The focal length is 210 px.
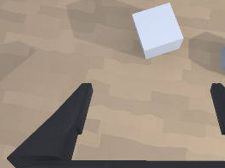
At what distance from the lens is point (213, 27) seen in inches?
7.66

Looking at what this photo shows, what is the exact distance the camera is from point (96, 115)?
210 millimetres

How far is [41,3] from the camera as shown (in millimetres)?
233

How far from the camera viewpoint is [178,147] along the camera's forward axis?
19.2cm

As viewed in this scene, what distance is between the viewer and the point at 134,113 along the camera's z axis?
20.3 centimetres

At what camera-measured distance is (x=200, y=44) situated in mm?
196

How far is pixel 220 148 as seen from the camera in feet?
0.61

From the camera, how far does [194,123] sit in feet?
0.63

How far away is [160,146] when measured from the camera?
19.6cm
